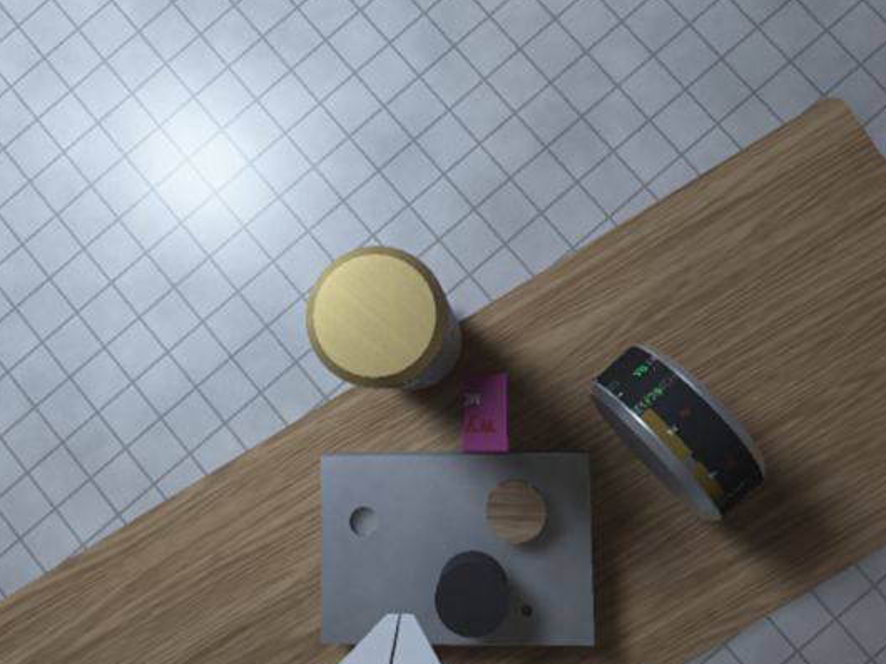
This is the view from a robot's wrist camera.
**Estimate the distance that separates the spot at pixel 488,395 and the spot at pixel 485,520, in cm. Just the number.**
10

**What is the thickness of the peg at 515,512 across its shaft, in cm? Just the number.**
3

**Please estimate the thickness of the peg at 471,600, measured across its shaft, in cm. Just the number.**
3

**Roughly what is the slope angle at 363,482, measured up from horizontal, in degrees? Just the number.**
0

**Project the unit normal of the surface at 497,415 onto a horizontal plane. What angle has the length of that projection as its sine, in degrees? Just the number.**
1

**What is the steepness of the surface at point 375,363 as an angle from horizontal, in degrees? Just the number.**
0

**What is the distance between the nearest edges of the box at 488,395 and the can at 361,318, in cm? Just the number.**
1

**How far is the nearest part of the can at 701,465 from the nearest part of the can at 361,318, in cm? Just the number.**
7

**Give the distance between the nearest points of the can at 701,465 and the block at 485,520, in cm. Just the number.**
2

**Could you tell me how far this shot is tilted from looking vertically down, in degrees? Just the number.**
6

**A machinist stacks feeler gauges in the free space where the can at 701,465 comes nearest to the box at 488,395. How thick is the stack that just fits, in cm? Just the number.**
4

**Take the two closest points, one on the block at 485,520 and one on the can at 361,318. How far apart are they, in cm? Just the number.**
3

